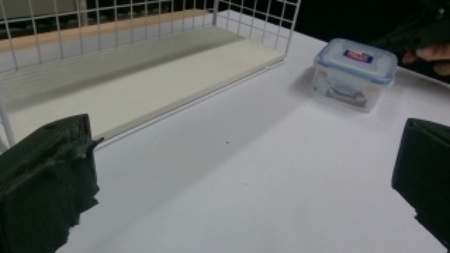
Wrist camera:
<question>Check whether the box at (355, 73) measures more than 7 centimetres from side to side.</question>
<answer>yep</answer>
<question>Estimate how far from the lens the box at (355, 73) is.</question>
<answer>approximately 37 centimetres</answer>
